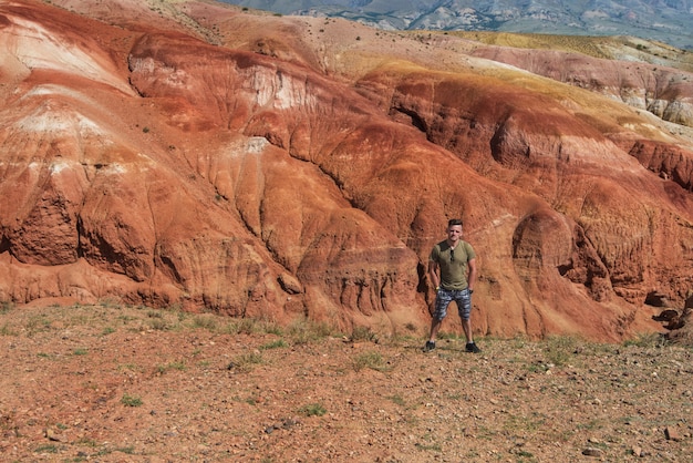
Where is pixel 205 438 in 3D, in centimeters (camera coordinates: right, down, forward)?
(-170, 249, 644)

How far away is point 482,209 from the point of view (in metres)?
27.6

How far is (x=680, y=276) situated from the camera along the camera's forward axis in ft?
102

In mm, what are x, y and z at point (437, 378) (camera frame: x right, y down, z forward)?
(1430, 2297, 8375)

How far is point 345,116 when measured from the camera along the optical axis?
31.5 metres

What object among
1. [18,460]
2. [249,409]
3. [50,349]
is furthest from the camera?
[50,349]

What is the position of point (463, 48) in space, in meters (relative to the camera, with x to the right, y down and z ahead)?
(16.54, -25.95, 75.75)

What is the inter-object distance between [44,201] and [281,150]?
1225cm

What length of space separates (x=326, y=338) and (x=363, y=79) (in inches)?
1212

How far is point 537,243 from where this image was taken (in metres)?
27.0

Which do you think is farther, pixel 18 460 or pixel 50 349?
pixel 50 349

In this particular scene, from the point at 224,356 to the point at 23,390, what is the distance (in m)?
2.94

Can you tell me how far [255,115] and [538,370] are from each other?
24.9 meters

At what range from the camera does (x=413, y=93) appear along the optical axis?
35625 mm

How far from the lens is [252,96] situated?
31.3m

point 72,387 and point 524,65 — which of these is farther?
point 524,65

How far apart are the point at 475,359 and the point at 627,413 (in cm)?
274

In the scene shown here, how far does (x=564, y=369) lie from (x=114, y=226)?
59.8ft

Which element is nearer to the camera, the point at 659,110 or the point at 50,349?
the point at 50,349

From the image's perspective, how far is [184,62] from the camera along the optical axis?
31453 millimetres

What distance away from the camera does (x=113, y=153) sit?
23109mm

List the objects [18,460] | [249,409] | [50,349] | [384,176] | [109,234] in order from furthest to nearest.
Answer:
[384,176] → [109,234] → [50,349] → [249,409] → [18,460]

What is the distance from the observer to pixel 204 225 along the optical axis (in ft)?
76.0
